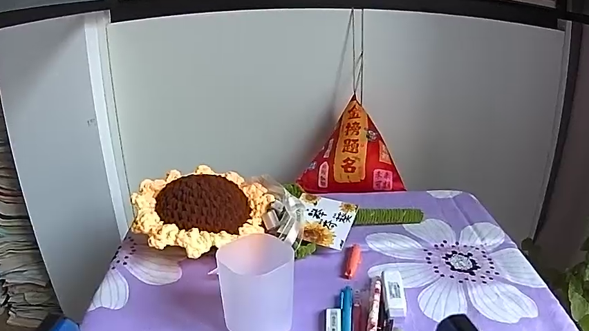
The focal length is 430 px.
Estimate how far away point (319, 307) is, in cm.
47.4
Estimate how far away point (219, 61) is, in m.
0.822
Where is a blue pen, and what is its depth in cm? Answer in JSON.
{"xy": [347, 293], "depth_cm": 48.2}
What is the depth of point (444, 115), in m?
0.873
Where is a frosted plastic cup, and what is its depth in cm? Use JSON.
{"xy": [254, 283], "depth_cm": 38.6}
